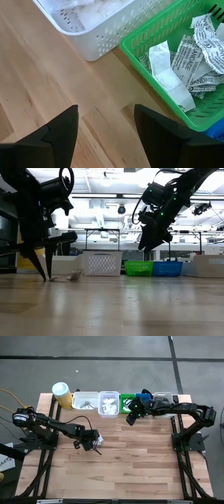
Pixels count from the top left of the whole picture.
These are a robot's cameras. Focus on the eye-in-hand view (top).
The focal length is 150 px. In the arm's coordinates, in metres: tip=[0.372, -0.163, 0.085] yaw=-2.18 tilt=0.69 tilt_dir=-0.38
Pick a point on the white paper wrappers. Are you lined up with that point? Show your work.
White paper wrappers: pixel (203, 56)
Spot straight below the gripper: (116, 119)
Offset right in the picture: about 0.101 m
Offset up in the picture: about 0.065 m
Picture right, in the arm's axes = (cos(yaw), sin(yaw)) = (cos(-2.18), sin(-2.18)) = (-0.572, -0.820)
Picture up, in the arm's axes = (-sin(yaw), cos(yaw)) = (0.820, -0.572)
Move = offset right * picture right + offset up * picture up = 0.101 * (-0.572, -0.820) + 0.065 * (0.820, -0.572) = (-0.004, -0.120) m
Goal = tip + move = (0.372, -0.163) + (-0.004, -0.120) = (0.368, -0.283) m
Distance to move = sqrt((-0.004)^2 + (-0.120)^2) = 0.120 m
Lined up (within 0.02 m)? 0.120 >= 0.02, so no
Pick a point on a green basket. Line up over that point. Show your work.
Green basket: pixel (200, 116)
Spot straight below the gripper: (116, 119)
Offset right in the picture: about 0.082 m
Offset up in the picture: about -0.001 m
Picture right, in the arm's axes = (cos(yaw), sin(yaw)) = (cos(-2.18), sin(-2.18)) = (-0.572, -0.820)
Picture up, in the arm's axes = (-sin(yaw), cos(yaw)) = (0.820, -0.572)
Move = offset right * picture right + offset up * picture up = 0.082 * (-0.572, -0.820) + (-0.001) * (0.820, -0.572) = (-0.048, -0.067) m
Goal = tip + move = (0.372, -0.163) + (-0.048, -0.067) = (0.324, -0.230) m
Distance to move = sqrt((-0.048)^2 + (-0.067)^2) = 0.082 m
Lined up to begin with (within 0.02 m)? 0.082 >= 0.02, so no
